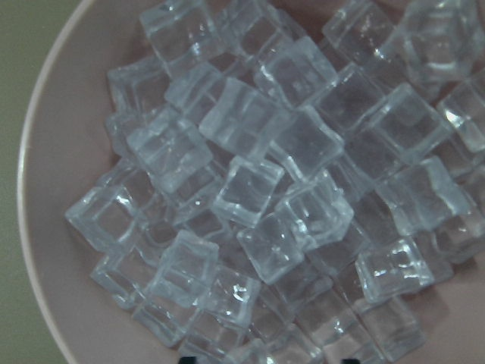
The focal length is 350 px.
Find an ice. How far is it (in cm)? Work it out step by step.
Location: (241, 201)
Edges: (234, 221), (259, 161)
Size in the image = √((259 - 234)² + (221 - 161)²) = 65 px
Real size ≈ 2.6 cm
Distance = focal length · real size / size in the image = 350 · 2.6 / 65 = 14.0 cm
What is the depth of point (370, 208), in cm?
14.7
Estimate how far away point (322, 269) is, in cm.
15.0
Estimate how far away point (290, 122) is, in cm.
14.3
